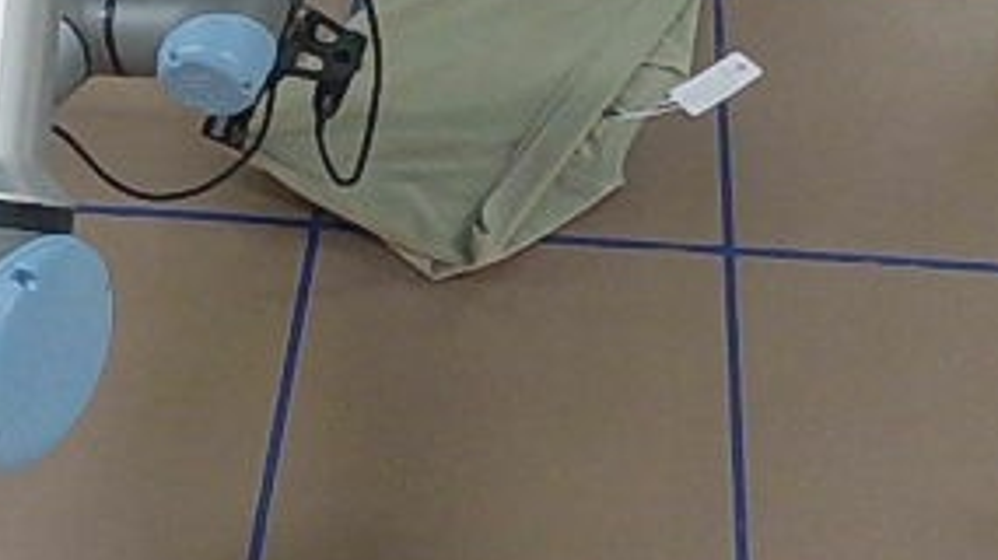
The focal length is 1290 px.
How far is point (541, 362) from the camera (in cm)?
116.1
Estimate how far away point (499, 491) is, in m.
1.09
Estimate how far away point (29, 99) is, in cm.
62.7
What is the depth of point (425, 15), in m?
1.40
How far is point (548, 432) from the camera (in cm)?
112.0
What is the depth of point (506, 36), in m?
1.38
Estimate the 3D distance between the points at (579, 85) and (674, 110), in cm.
10.1
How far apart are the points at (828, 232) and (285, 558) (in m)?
0.59
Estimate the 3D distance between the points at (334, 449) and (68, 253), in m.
0.53
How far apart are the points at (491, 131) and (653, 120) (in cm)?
16.7
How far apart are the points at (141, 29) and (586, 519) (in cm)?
52.4
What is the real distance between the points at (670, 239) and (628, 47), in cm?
24.8
